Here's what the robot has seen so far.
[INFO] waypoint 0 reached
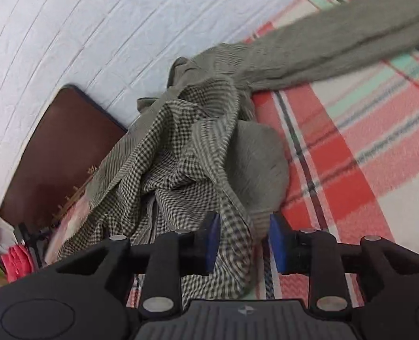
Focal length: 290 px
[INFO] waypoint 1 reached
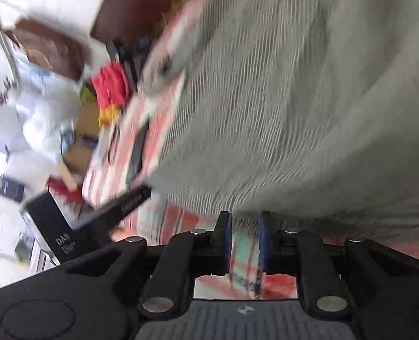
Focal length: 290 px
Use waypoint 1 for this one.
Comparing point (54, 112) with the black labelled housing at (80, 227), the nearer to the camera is the black labelled housing at (80, 227).
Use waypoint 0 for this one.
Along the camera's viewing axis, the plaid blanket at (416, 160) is 15 centimetres out.
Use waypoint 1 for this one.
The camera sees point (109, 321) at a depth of 5 centimetres.
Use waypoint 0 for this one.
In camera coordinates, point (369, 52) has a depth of 24 centimetres.
